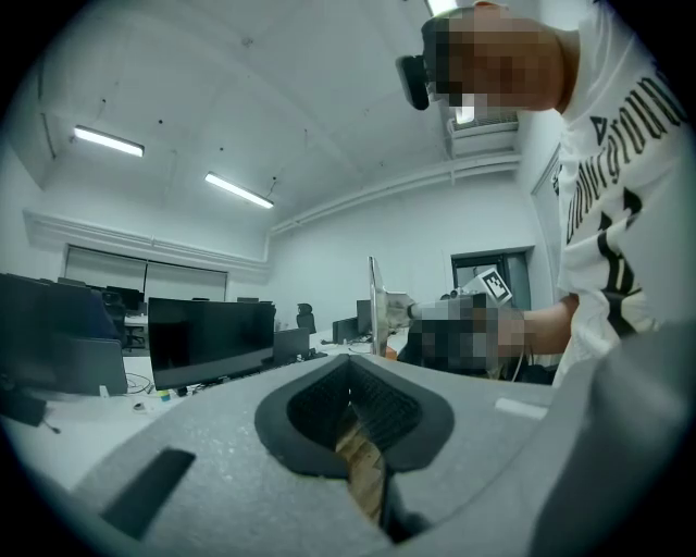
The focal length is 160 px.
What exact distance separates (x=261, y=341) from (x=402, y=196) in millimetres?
2838

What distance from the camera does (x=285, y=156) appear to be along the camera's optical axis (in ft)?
7.300

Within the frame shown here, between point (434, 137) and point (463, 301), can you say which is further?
point (434, 137)

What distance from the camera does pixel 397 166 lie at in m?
2.486

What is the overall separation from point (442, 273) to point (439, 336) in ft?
7.152

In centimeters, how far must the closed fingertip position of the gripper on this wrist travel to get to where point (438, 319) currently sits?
19.0

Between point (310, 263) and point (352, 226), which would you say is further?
point (310, 263)

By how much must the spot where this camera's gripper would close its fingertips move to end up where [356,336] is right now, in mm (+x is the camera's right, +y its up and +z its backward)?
(90, -646, -1713)

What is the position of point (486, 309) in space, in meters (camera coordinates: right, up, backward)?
(0.227, -0.055, -0.218)

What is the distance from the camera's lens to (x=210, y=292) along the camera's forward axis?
3.151 meters

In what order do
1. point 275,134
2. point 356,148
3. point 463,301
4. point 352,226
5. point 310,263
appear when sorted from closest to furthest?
point 463,301, point 275,134, point 356,148, point 352,226, point 310,263

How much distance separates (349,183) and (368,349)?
2.933m

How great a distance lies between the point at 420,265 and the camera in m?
2.269

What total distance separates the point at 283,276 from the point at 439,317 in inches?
162.22

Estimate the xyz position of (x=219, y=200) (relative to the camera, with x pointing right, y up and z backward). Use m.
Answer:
(-2.974, 1.750, -3.032)

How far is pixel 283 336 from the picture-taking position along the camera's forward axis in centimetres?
108.2

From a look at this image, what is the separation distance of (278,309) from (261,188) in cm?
281.6

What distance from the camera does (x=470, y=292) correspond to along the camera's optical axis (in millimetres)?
269

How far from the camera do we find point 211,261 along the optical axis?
9.820ft

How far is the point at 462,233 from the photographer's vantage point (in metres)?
1.988

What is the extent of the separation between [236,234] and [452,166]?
14.877 feet

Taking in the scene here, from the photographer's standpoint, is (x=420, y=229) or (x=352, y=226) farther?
(x=352, y=226)

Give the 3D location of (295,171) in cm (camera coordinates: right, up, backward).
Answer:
(-94.1, 188.9, -258.7)

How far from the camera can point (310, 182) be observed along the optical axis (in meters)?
2.895

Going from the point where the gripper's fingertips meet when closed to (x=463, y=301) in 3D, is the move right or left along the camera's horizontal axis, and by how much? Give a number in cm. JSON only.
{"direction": "right", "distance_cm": 18.2}

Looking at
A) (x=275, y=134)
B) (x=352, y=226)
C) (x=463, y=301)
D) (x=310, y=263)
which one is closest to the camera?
(x=463, y=301)

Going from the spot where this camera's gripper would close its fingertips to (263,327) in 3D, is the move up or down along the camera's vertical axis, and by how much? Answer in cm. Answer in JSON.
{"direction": "down", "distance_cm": 24.1}
